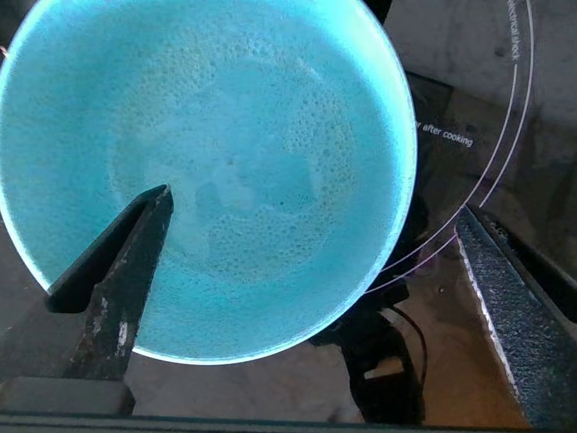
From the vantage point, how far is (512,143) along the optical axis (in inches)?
6.01

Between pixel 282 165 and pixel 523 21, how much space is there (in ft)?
0.340

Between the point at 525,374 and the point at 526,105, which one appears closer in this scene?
the point at 525,374

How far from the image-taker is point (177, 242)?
156 mm

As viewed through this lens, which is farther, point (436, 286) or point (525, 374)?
point (436, 286)

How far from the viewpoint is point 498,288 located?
0.097 metres

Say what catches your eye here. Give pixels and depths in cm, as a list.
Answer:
- black stovetop (553, 121): 15.0 cm
- teal bowl (202, 175): 15.6 cm

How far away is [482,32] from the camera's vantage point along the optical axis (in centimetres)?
14.7

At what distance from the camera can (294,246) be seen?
15.5 centimetres

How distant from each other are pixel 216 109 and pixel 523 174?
12.3cm

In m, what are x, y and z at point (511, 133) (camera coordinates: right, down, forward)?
(0.086, -0.032, 0.152)

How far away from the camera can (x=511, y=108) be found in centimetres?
15.1

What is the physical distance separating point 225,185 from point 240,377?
0.081m

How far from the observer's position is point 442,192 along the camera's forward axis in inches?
6.22

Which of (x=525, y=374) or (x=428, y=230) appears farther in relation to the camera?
(x=428, y=230)

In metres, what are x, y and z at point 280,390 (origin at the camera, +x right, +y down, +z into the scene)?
(-0.003, 0.074, 0.165)

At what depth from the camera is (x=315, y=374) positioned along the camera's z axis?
0.541ft

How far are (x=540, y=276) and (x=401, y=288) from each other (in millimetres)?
78
